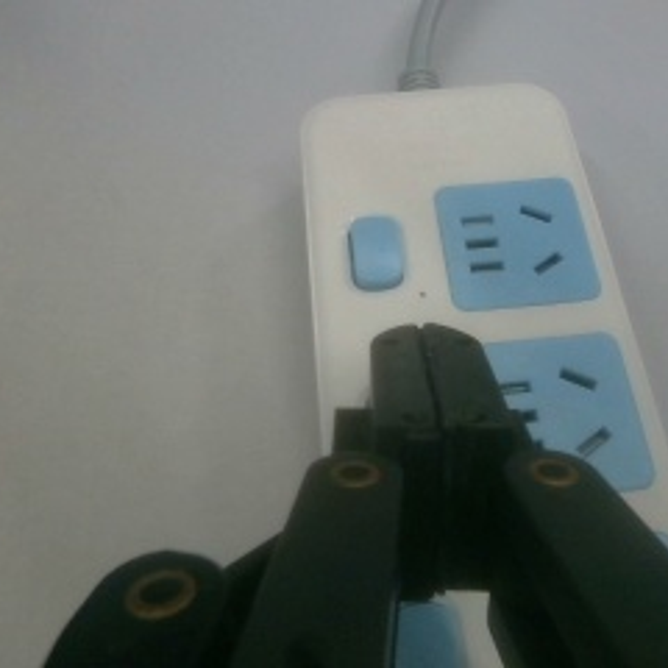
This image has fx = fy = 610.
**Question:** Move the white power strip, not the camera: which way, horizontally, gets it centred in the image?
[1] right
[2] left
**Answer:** 2

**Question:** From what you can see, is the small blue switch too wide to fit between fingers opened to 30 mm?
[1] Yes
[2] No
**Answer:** 2

